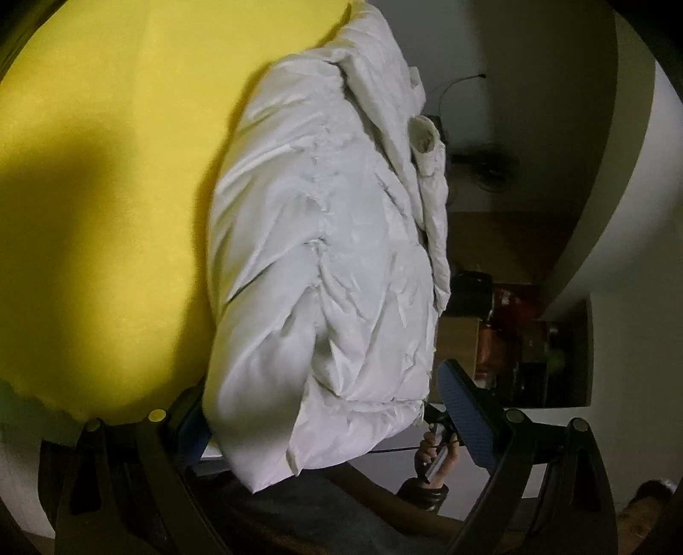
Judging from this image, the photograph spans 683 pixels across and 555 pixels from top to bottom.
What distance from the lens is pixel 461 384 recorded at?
3.50 inches

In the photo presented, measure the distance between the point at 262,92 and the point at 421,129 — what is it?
343 mm

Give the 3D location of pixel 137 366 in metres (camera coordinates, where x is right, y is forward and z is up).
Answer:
(-0.078, 0.077, -0.031)

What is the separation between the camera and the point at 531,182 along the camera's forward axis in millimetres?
1853

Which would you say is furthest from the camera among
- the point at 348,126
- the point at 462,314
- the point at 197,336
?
the point at 462,314

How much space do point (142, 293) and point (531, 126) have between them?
8.031ft

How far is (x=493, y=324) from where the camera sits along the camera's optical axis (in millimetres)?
1978

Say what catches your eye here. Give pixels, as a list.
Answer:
- white puffer jacket [323, 264]

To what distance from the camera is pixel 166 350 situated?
0.089 metres

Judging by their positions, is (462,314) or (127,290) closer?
(127,290)

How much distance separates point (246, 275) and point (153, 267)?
0.040 metres

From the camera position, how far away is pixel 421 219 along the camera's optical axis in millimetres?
392

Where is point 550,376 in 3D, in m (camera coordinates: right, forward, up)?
(2.014, 1.789, -0.847)

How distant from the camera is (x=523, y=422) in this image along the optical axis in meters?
0.063

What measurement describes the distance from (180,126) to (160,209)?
4.2 centimetres

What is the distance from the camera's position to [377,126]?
0.201m

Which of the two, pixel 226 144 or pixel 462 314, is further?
pixel 462 314

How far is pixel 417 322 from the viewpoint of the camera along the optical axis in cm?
40.0
